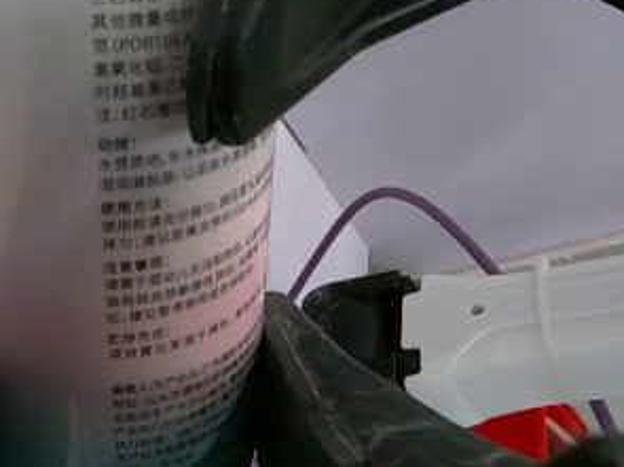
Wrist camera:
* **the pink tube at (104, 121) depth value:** 8.4 centimetres
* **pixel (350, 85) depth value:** 67.8 centimetres
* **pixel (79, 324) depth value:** 9.7 centimetres
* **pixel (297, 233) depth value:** 69.1 centimetres
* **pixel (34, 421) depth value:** 10.8 centimetres
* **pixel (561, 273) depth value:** 41.2 centimetres
